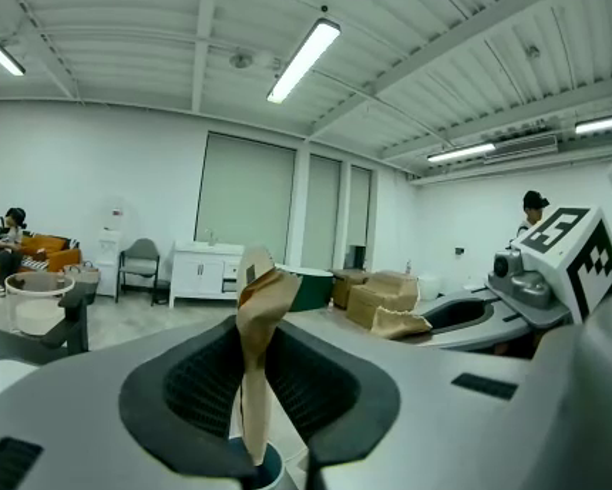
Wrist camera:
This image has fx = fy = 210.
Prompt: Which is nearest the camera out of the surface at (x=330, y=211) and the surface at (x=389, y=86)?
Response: The surface at (x=389, y=86)

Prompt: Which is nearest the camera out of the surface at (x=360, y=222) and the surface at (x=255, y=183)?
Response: The surface at (x=255, y=183)

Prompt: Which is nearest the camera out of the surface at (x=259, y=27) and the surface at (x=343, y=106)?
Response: The surface at (x=259, y=27)

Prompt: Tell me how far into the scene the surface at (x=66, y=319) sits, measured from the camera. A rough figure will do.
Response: 29 centimeters

